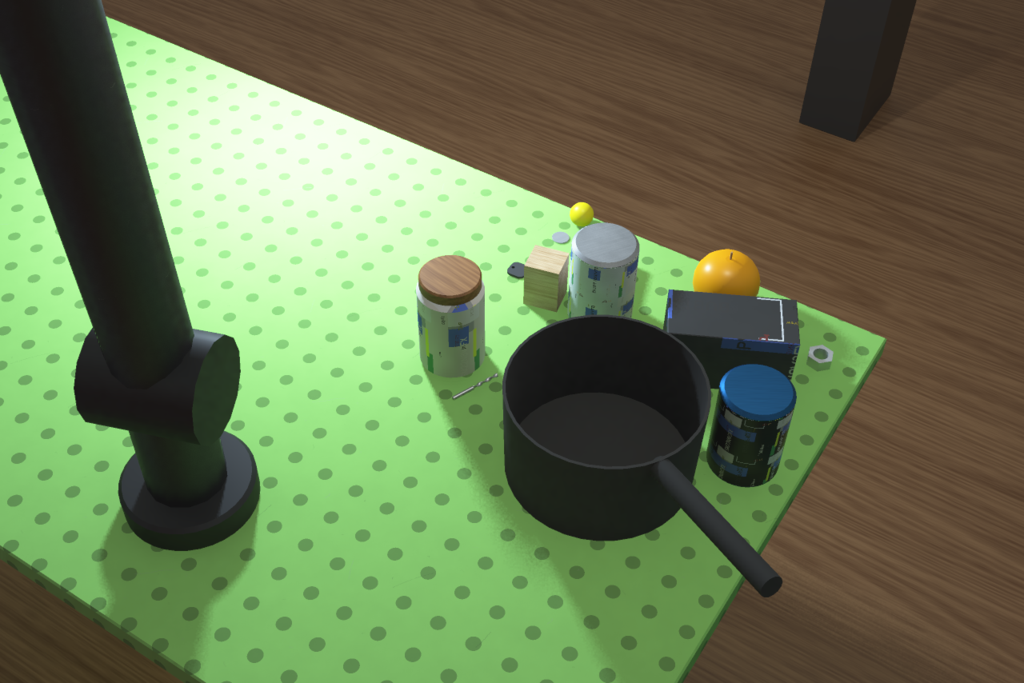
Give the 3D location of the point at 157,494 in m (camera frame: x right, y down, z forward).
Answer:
(-0.336, 0.145, 1.161)

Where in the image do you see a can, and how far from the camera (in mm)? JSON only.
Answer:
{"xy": [602, 271], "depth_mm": 1311}

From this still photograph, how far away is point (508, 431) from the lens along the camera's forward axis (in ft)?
3.840

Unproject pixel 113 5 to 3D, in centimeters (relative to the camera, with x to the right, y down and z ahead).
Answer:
(-101.2, -85.2, 311.1)

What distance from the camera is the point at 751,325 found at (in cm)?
128.7

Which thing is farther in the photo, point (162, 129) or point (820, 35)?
point (820, 35)

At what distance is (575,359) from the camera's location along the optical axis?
1.280m

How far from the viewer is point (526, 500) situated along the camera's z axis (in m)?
1.198

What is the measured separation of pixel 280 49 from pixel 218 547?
2.040m

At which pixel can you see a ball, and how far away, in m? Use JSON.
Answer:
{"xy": [582, 214], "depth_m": 1.497}

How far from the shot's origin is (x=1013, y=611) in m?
1.896

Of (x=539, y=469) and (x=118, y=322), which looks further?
(x=539, y=469)

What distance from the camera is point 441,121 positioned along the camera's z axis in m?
2.781

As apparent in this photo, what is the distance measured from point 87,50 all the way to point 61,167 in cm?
9.6

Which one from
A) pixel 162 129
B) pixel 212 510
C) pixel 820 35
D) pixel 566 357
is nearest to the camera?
pixel 212 510

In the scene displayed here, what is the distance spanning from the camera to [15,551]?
1.170m

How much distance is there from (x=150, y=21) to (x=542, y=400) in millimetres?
2175

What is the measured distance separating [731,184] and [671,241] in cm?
24.1

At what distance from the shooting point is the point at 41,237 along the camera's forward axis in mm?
1491
